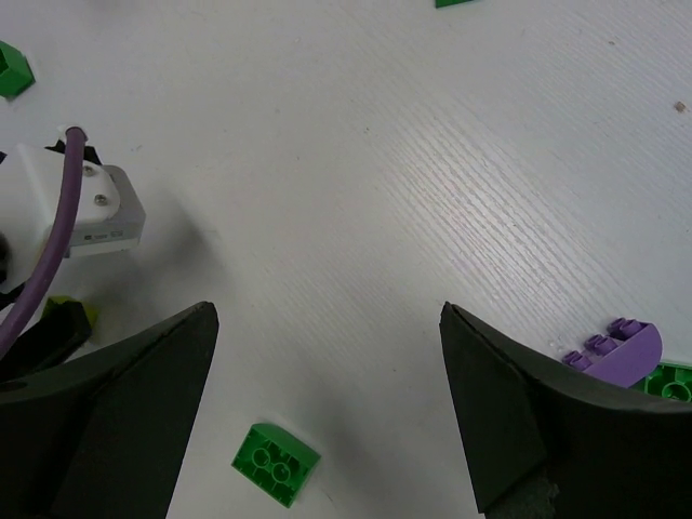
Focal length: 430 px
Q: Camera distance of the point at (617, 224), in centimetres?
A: 25.0
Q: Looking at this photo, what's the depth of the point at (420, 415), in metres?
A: 0.272
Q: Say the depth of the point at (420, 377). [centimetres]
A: 27.3
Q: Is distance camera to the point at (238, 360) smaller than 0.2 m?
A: No.
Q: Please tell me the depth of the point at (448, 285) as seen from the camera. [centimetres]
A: 27.3
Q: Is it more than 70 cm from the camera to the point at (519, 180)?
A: No.
